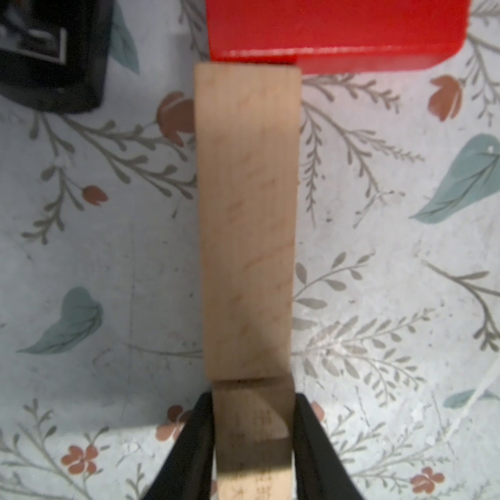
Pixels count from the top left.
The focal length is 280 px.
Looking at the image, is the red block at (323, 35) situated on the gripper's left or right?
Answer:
right
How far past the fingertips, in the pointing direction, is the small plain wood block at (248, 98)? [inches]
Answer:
roughly 0.3 in
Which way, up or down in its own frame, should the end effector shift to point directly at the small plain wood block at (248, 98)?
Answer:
up
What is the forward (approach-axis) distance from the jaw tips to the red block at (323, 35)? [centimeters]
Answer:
roughly 1.2 cm
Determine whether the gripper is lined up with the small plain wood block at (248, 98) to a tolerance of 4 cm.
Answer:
no
